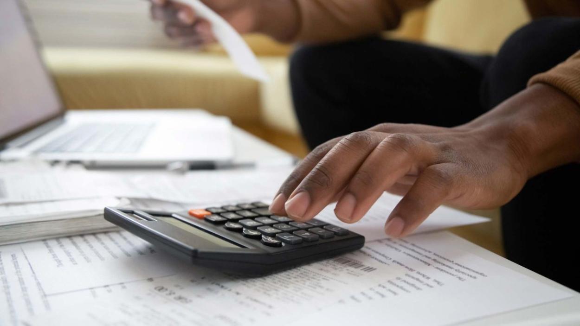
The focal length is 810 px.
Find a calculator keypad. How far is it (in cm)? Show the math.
Location: (269, 225)
Endpoints: (196, 212), (347, 234)
Size in the image = √((347 − 196)² + (234 − 212)²) = 153 px
Physical size ≈ 9.5 cm
Depth = focal length × physical size / size in the image = 810 × 9.5 / 153 = 50.3 cm
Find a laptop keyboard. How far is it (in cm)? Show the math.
Location: (99, 139)
Endpoints: (36, 150), (150, 131)
Size in the image = √((150 − 36)² + (150 − 131)²) = 116 px
Physical size ≈ 11.8 cm
Depth = focal length × physical size / size in the image = 810 × 11.8 / 116 = 82.4 cm
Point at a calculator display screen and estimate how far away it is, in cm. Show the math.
Location: (197, 232)
Endpoints: (155, 216), (239, 247)
Size in the image = √((239 − 155)² + (247 − 216)²) = 90 px
Physical size ≈ 5.4 cm
Depth = focal length × physical size / size in the image = 810 × 5.4 / 90 = 48.6 cm
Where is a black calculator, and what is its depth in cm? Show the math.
Location: (236, 236)
Endpoints: (106, 219), (360, 247)
Size in the image = √((360 − 106)² + (247 − 219)²) = 256 px
Physical size ≈ 15.1 cm
Depth = focal length × physical size / size in the image = 810 × 15.1 / 256 = 47.8 cm
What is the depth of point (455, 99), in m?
0.888
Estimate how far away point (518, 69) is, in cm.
67.7
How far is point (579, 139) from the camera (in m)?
0.569
